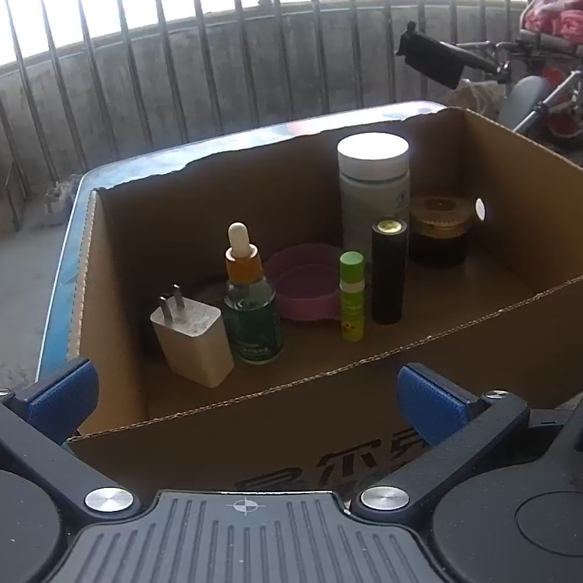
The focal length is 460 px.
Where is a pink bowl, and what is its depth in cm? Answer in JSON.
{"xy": [306, 284], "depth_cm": 34.8}
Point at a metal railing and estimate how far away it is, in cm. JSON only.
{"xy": [242, 26], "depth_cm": 156.1}
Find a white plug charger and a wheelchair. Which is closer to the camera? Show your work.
White plug charger: pixel (192, 344), depth ≈ 27.0 cm
Wheelchair: pixel (576, 82), depth ≈ 92.9 cm
Depths: 27.0 < 92.9
Closer: white plug charger
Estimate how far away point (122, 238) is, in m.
0.34
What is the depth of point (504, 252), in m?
0.34
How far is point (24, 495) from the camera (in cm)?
5.4
